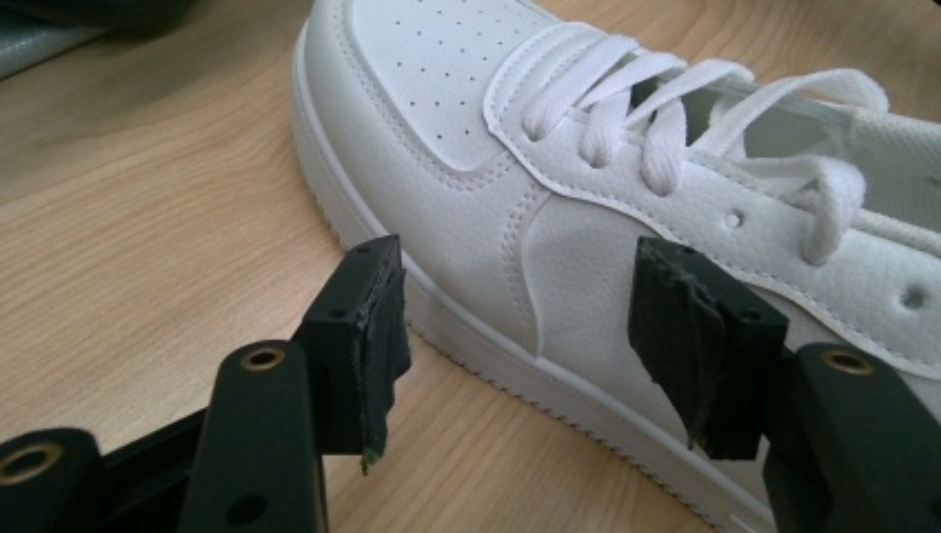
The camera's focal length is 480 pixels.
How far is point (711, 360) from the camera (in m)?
0.072
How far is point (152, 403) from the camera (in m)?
0.133
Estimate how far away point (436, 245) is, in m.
0.131
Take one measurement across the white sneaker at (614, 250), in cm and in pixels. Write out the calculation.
Physical span ≈ 10.9 cm
Edge pixels: (578, 425), (656, 53)
Span in the image = √((656 − 578)² + (425 − 53)²) = 380 px
